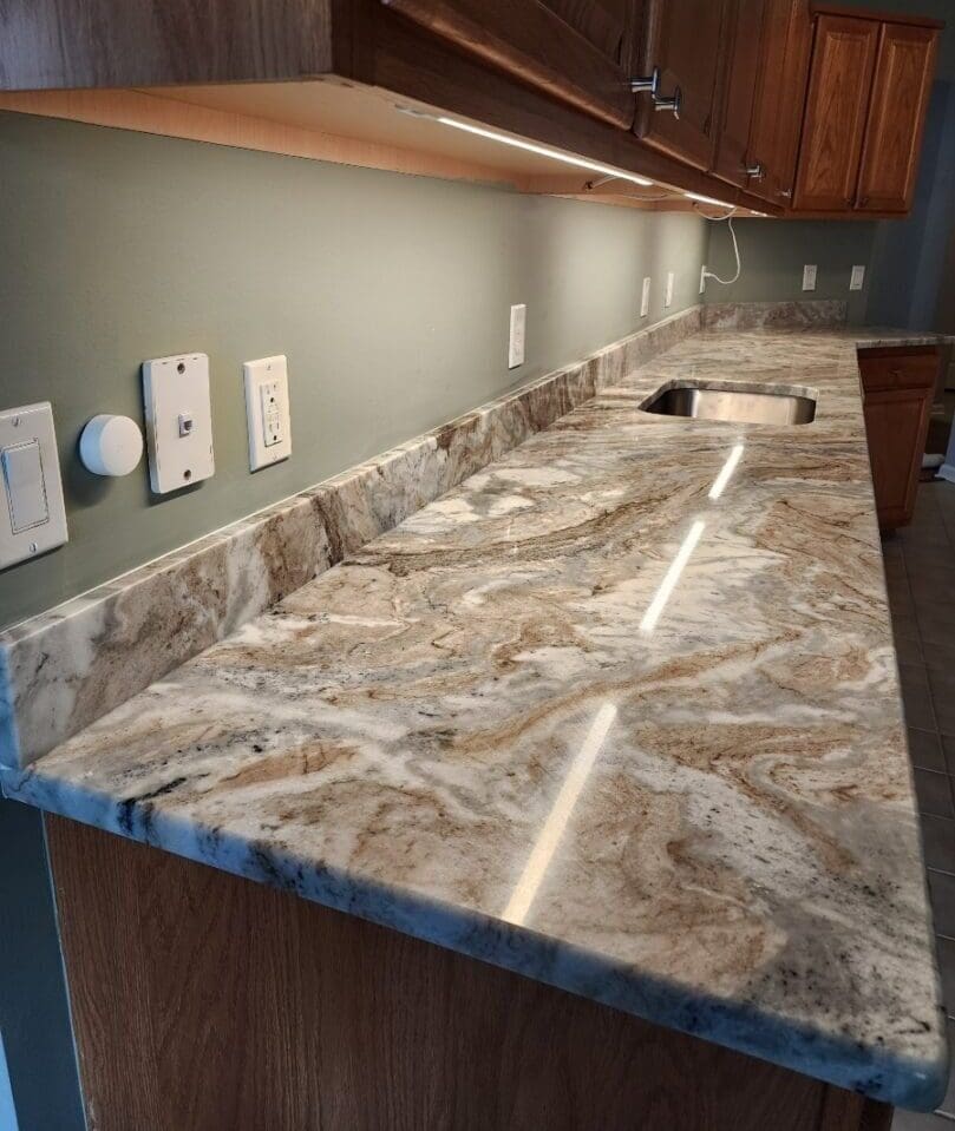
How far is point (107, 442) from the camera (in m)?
0.68
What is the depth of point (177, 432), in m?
0.76
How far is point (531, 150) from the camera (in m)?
0.67
